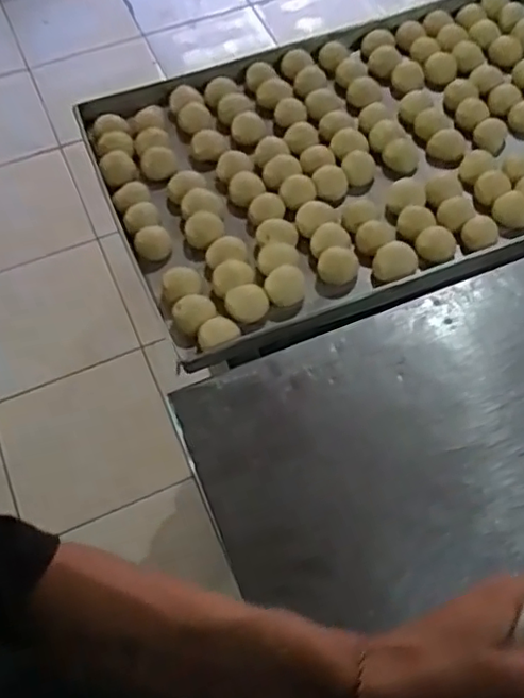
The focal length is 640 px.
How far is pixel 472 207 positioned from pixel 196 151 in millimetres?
372

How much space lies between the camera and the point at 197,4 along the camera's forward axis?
2.544 meters

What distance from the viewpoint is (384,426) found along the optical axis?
25.62 inches

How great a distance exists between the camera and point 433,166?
86.6 cm

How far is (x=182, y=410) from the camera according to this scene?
2.229ft

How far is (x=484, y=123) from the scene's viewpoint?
86.9 cm

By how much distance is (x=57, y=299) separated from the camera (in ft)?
6.133

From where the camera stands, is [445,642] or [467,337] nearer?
[445,642]

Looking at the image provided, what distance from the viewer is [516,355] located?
26.40 inches

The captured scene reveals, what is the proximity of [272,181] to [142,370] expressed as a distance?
98.5 cm

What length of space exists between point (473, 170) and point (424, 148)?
79 millimetres

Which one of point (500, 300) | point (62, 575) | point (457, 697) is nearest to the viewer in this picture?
point (457, 697)

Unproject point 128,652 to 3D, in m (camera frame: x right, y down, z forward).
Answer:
(-0.070, 0.162, 0.333)

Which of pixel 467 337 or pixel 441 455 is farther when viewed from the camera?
pixel 467 337

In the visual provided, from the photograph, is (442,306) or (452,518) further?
(442,306)

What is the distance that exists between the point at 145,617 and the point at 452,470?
38.2cm

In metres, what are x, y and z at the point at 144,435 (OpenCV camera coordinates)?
(-0.292, 0.227, 1.665)

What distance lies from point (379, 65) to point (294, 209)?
0.961ft

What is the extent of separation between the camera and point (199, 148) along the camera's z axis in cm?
89.9

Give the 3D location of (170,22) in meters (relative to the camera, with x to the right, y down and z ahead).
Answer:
(-0.305, -1.151, 2.507)

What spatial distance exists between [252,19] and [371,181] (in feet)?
6.440

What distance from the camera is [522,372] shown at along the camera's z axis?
65.8cm

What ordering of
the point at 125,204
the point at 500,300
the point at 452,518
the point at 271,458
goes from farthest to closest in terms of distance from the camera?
the point at 125,204
the point at 500,300
the point at 271,458
the point at 452,518
